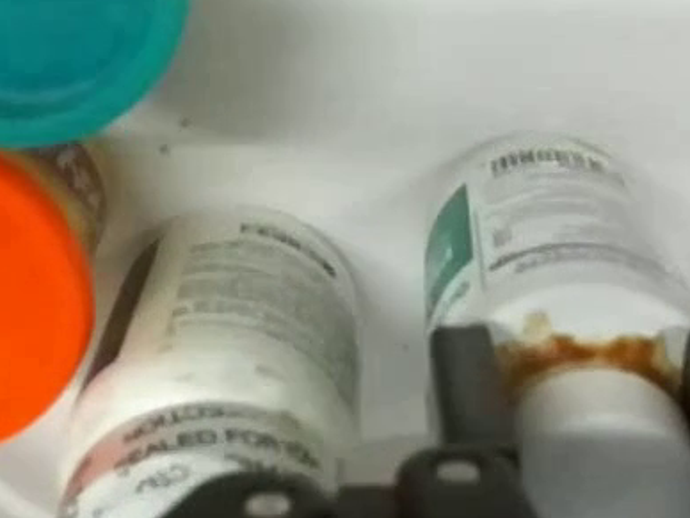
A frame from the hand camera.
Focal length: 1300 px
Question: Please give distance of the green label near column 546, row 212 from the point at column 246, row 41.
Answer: About 6.5 centimeters.

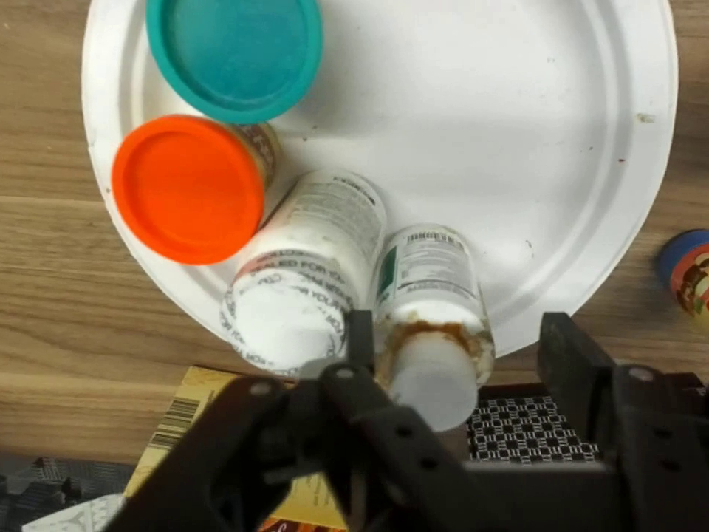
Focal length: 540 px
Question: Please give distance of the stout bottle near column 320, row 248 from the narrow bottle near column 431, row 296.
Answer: About 3.9 centimeters.

